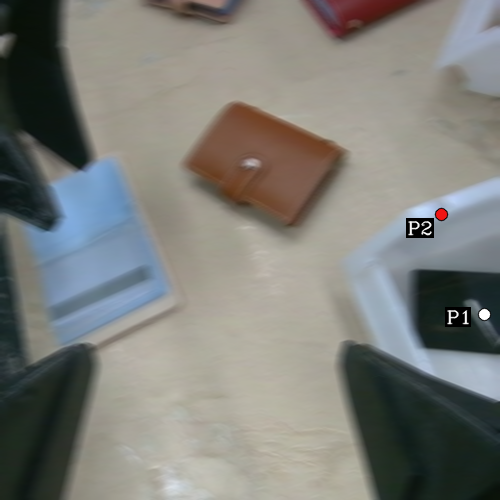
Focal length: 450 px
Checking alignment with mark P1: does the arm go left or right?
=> right
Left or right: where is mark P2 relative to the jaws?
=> right
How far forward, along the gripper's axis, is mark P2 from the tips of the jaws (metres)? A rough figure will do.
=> 0.10 m
